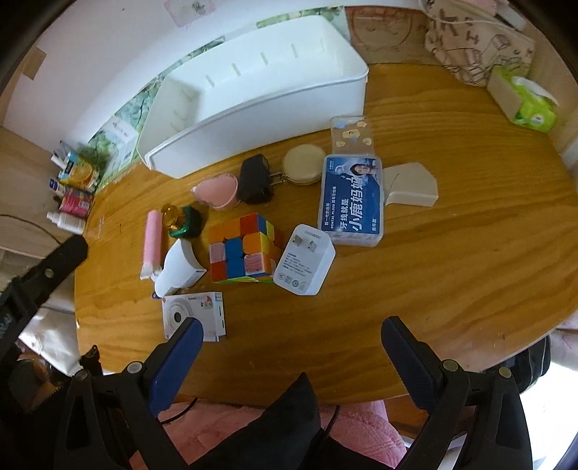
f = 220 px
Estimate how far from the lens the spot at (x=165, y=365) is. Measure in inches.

Somewhere near 2.6 inches.

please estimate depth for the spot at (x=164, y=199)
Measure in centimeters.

The camera is 30.9 centimeters from the spot at (x=164, y=199).

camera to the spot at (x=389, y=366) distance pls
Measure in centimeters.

Depth: 18.6 centimeters.

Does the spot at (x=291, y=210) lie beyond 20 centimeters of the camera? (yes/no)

Yes

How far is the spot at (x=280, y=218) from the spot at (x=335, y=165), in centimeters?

8.4 centimeters or so.

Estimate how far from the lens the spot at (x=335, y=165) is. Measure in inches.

Roughly 8.0 inches.

